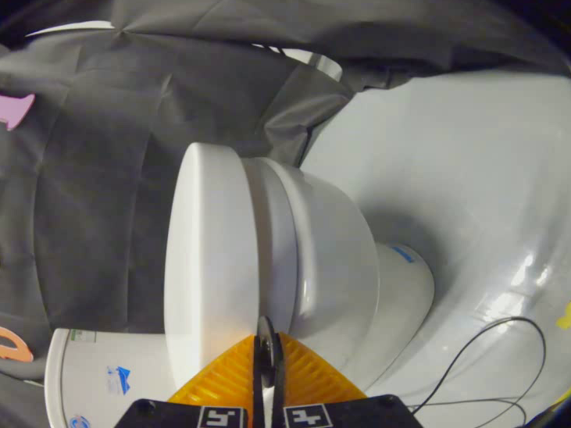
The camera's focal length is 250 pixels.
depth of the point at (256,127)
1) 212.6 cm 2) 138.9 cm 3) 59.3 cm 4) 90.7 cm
4) 90.7 cm
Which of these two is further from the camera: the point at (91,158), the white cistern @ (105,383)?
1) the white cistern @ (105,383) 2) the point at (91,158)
2) the point at (91,158)
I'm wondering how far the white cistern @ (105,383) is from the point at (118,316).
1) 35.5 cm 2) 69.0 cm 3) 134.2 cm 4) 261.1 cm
2) 69.0 cm
